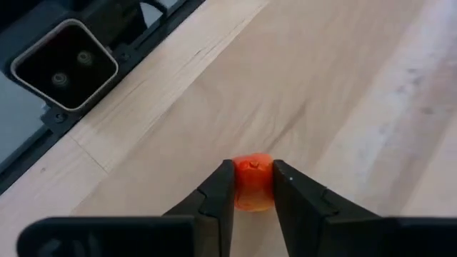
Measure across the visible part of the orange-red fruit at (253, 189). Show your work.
Real size ≈ 2.6 cm
Endpoints: (252, 154), (254, 210)
Size in the image = √((254 - 252)² + (210 - 154)²) = 56 px
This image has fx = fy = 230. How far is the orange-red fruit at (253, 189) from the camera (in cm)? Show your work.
Distance from the camera = focal length · real size / size in the image = 230 · 2.6 / 56 = 10.7 cm
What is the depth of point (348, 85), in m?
0.145
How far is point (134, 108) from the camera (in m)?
0.154
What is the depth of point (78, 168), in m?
0.141
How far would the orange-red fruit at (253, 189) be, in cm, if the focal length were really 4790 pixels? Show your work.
Distance from the camera = focal length · real size / size in the image = 4790 · 2.6 / 56 = 222.4 cm
